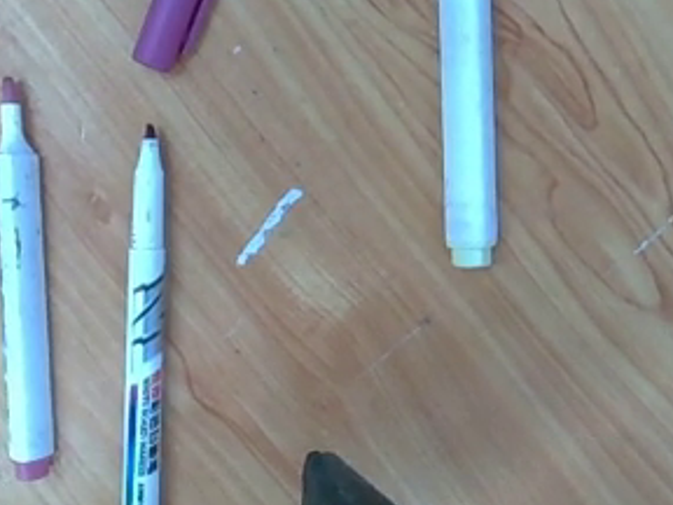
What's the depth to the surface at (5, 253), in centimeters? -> 24 cm
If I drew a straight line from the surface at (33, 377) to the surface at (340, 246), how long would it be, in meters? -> 0.09 m
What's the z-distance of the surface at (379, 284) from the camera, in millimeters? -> 258 mm
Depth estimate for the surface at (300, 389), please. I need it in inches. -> 10 in
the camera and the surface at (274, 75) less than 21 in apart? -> Yes
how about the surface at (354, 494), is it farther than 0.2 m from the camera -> No
